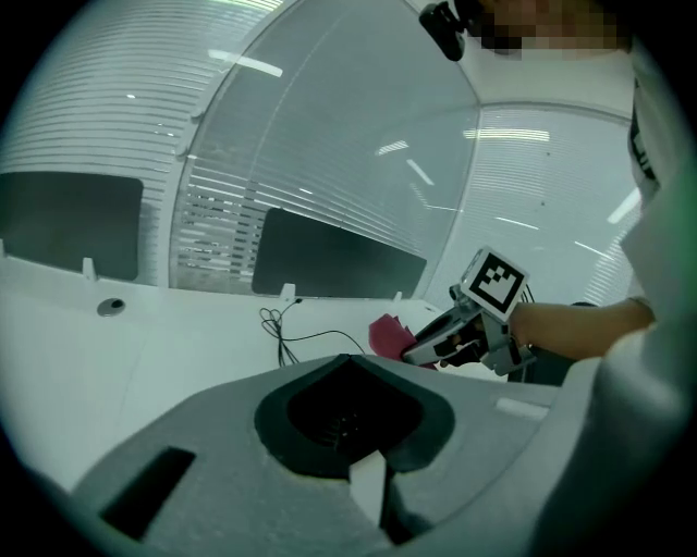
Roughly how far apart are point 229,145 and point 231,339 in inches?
17.48

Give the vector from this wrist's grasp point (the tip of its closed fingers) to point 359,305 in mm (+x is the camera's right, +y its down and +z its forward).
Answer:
(33, 60, 519)

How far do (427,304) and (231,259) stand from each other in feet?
3.410

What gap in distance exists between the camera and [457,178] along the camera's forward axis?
82.9 cm

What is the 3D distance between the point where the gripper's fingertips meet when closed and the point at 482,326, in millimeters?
160

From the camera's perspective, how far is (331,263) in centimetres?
52.5

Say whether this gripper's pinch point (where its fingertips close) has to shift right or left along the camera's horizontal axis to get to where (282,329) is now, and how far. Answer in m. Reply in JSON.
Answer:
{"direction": "left", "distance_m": 0.161}

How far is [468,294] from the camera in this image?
0.160 meters

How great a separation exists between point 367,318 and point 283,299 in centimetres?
27.9

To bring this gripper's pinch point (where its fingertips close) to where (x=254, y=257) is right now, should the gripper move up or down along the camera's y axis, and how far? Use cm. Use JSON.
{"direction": "up", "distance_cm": 10.4}

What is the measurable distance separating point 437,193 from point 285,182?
758mm

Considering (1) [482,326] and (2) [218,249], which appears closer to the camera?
(1) [482,326]

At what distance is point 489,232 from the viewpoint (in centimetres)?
77.3

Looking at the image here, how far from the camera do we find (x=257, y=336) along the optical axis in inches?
11.84

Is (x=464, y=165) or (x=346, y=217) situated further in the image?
(x=464, y=165)

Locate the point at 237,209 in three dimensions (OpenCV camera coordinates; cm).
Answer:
(-28.1, -16.9, 35.2)

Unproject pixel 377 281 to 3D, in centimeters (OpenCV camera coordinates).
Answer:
(11.8, 2.2, 68.5)

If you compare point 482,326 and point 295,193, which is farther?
point 295,193

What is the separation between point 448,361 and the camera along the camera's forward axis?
0.718ft

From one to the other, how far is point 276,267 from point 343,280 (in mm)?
238

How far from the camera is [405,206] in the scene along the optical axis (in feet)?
2.183

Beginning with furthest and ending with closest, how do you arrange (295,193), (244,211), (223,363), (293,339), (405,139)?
1. (405,139)
2. (295,193)
3. (244,211)
4. (293,339)
5. (223,363)

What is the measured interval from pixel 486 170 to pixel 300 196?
1170mm

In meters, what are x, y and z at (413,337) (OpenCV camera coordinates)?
(0.098, 0.095, 0.234)

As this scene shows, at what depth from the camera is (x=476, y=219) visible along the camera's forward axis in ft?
2.734

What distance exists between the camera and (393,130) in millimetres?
490

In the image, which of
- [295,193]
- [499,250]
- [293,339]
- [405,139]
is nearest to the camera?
[293,339]
